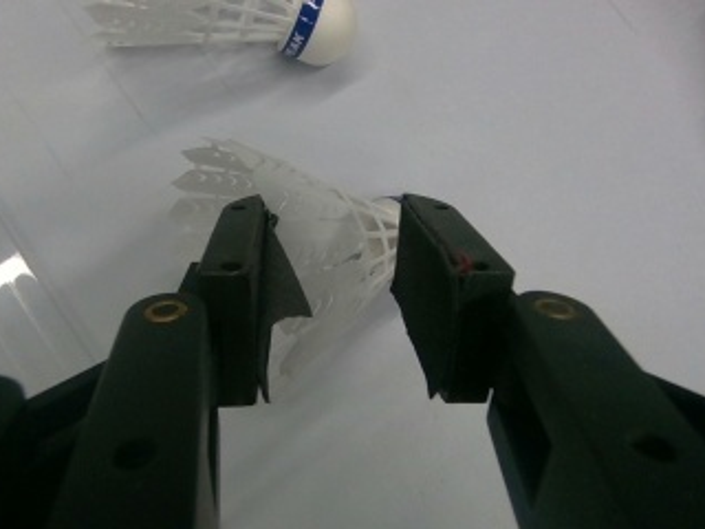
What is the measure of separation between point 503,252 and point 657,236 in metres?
0.062

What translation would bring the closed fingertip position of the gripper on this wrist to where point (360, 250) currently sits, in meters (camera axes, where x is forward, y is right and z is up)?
(0.010, 0.006, -0.001)

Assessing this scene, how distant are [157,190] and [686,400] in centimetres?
14.4

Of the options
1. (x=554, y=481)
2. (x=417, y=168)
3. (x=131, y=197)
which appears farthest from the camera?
(x=417, y=168)

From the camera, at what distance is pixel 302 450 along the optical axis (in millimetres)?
147

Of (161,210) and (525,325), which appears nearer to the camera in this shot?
(525,325)

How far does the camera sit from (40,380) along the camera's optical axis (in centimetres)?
13.4

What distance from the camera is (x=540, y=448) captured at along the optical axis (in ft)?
0.241

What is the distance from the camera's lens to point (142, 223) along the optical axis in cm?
14.9

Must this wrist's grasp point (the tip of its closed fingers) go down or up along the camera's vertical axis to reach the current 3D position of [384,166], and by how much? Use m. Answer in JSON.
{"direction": "up", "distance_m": 0.030}

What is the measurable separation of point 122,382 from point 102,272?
99mm

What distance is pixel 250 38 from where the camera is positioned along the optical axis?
0.496 feet

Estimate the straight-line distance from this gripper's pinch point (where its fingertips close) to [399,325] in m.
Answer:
0.062

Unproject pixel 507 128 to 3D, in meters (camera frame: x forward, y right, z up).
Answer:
(0.183, 0.057, 0.050)

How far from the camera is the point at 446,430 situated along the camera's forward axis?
15.8 centimetres

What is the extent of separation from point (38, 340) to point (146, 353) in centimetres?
9.8

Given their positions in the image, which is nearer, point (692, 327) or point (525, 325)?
point (525, 325)

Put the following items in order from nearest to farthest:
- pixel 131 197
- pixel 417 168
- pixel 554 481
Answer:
pixel 554 481 → pixel 131 197 → pixel 417 168

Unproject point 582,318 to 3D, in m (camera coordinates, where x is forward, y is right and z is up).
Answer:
(0.079, 0.036, -0.009)

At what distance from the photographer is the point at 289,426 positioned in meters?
0.148

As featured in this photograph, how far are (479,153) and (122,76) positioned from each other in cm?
12.9

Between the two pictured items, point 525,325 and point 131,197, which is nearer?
point 525,325

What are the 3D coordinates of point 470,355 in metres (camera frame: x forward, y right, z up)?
(0.086, 0.020, -0.016)

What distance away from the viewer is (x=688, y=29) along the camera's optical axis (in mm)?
209

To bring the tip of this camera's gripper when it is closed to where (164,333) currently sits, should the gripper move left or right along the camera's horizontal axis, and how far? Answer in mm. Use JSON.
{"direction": "left", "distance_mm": 23}

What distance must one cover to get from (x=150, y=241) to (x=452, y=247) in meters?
0.102

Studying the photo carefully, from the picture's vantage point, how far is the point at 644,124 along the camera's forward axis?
7.71 inches
